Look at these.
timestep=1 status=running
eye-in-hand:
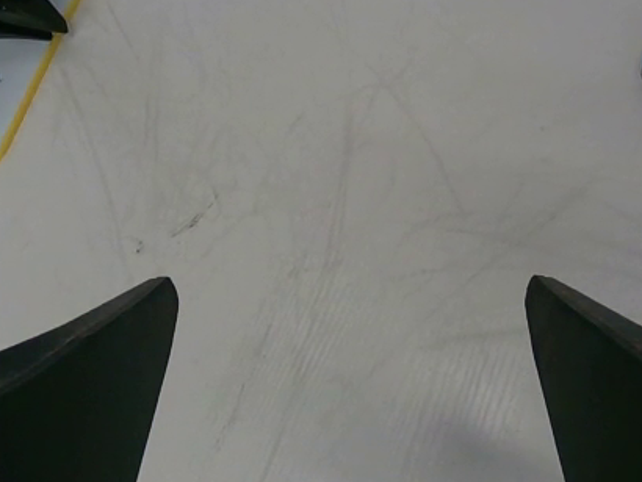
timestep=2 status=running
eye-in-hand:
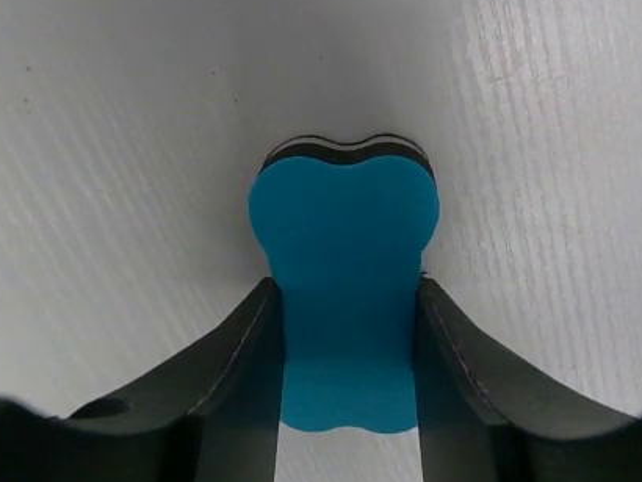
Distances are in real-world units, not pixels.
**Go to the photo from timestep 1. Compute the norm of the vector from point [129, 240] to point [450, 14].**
29.5 cm

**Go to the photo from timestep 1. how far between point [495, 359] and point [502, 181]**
11.4 cm

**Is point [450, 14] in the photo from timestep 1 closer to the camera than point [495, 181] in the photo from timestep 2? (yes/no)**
no

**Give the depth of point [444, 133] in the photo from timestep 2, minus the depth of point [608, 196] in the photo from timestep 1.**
-23.1 cm

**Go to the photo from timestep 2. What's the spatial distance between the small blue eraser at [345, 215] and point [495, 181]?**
4.0 cm

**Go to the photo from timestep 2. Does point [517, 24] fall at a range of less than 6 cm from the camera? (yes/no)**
no

